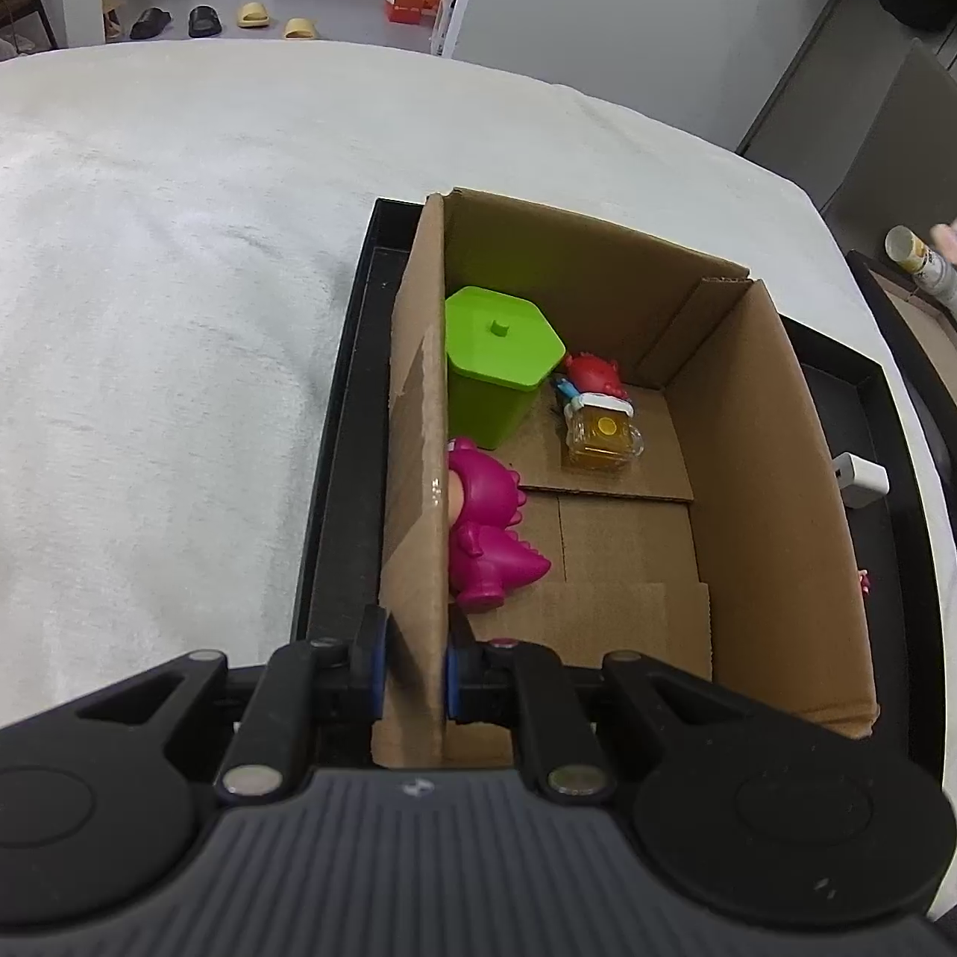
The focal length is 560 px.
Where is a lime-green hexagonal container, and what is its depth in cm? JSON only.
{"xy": [500, 361], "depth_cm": 20.3}
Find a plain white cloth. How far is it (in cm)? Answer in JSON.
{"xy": [86, 346], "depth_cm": 23.9}
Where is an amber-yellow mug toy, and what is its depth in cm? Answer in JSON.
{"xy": [605, 435], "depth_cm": 23.0}
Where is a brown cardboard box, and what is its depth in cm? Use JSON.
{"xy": [773, 465], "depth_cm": 19.0}
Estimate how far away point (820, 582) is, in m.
0.16
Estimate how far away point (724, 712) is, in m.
0.07
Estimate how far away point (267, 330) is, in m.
0.26
